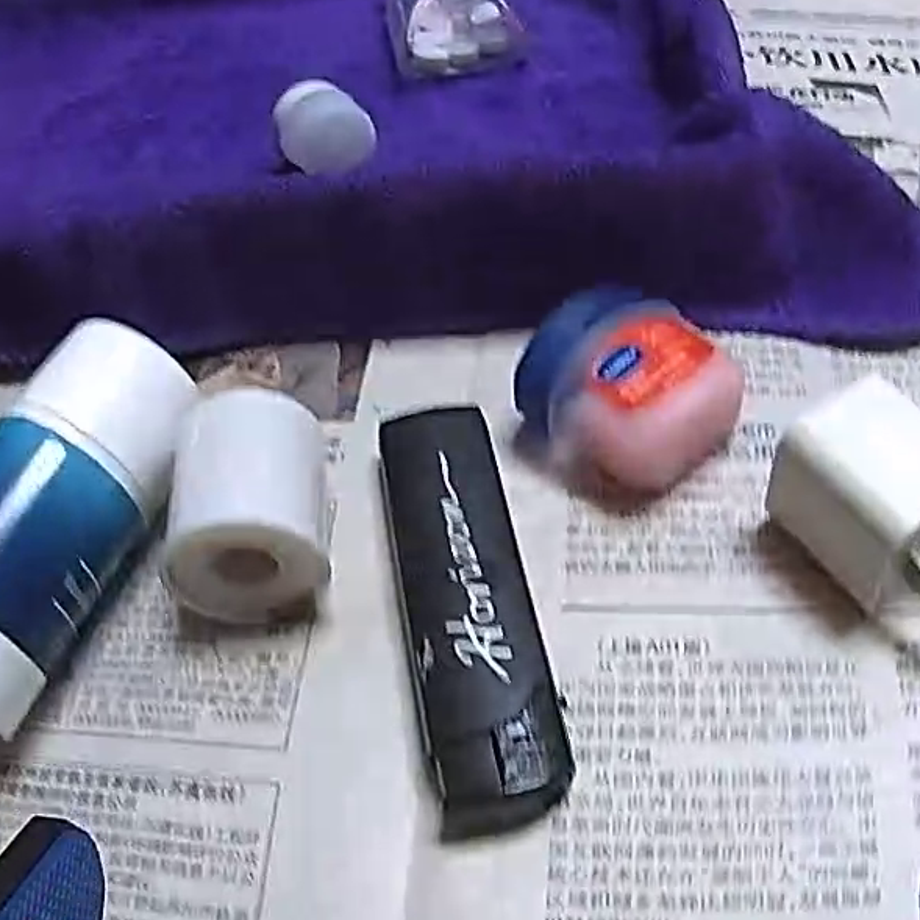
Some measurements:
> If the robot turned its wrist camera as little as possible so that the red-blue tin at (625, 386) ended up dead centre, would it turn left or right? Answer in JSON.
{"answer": "right"}
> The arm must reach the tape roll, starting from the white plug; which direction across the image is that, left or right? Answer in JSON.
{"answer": "left"}
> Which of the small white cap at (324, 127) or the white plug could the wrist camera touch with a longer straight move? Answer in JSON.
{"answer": "the small white cap"}
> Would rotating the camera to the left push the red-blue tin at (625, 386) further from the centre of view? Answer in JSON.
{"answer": "yes"}
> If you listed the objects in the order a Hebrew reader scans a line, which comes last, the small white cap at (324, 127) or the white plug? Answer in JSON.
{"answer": "the small white cap"}
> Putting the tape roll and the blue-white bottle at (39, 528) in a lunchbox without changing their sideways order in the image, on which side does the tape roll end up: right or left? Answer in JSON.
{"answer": "right"}
